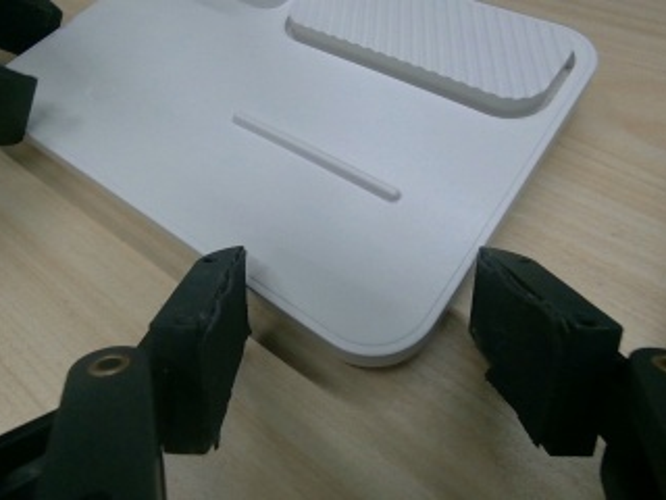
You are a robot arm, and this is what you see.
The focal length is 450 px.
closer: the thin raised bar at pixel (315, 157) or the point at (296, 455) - the point at (296, 455)
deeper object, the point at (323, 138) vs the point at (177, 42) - the point at (177, 42)
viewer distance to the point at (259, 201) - 0.116 m
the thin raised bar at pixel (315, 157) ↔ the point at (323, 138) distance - 0.007 m
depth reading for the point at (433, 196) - 0.113 m
